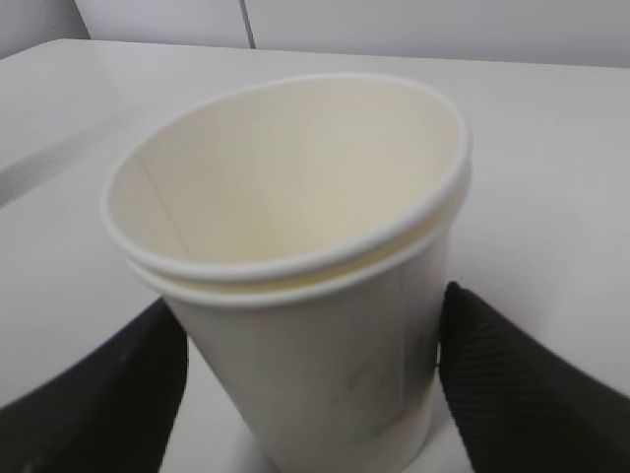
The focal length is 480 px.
1. If the end effector travels 0.04 m straight along where it's pointed, does it stop short of the cup? True or false?
False
2. Lining up with the cup — what's the left/right and up/down move for the gripper (m)? A rough figure will do. Number only. Use signs: + is right and down.
[-0.01, -0.02]
